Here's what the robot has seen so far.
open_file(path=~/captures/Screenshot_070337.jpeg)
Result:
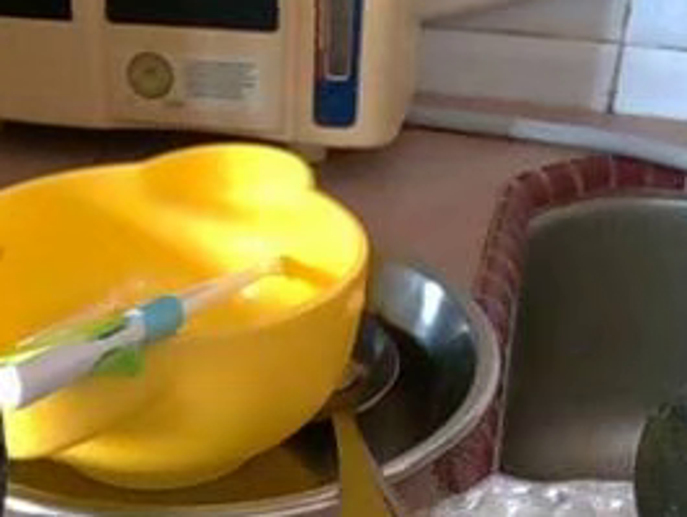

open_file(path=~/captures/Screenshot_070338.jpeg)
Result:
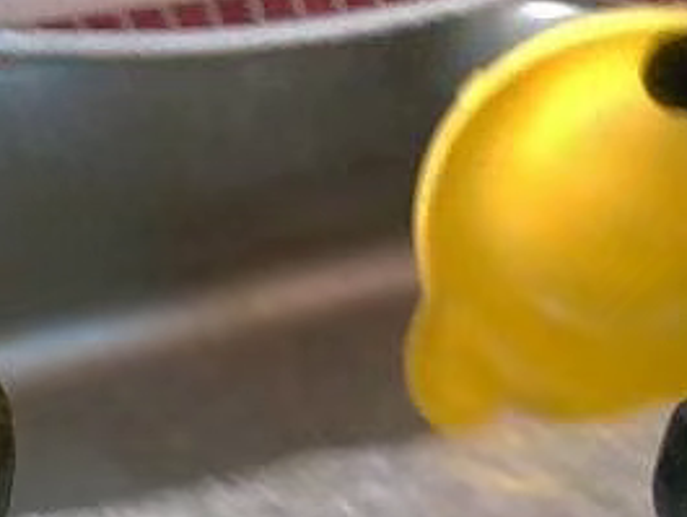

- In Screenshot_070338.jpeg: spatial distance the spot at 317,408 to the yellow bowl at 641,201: 21cm
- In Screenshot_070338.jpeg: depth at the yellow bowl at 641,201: 29cm
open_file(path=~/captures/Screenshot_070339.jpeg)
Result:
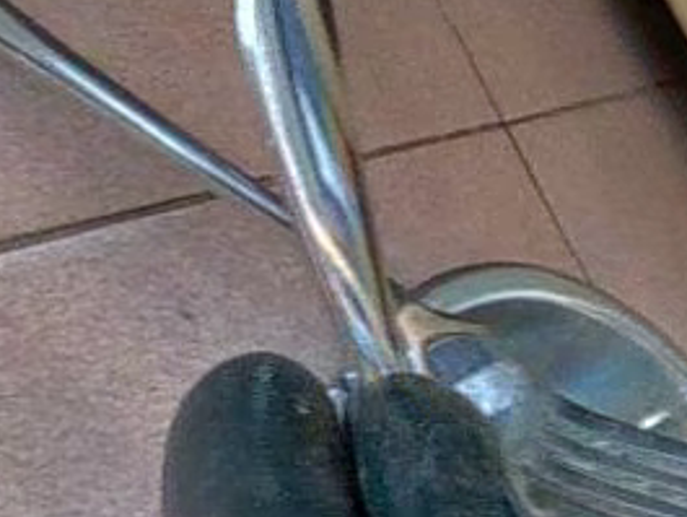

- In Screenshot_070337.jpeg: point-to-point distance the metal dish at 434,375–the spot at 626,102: 33cm
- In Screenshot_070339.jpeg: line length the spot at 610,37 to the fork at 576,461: 21cm
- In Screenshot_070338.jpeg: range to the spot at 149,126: 44cm
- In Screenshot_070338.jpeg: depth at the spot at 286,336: 49cm
